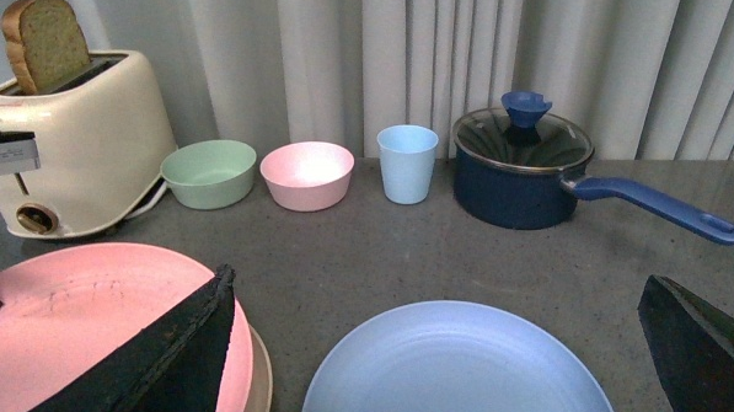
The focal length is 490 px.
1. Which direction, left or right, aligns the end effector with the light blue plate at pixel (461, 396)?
right
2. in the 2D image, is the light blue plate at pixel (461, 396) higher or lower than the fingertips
lower
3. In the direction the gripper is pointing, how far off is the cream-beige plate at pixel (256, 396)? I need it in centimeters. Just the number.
14.9
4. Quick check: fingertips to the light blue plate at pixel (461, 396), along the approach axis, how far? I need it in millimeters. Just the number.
168
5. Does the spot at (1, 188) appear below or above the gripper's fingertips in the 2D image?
above
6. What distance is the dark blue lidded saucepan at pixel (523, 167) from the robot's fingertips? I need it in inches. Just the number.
17.7
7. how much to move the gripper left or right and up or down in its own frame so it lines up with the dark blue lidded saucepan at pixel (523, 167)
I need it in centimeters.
13.0 right / 18.4 down
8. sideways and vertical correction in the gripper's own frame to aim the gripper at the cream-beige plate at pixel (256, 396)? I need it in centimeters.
10.8 left / 24.2 down
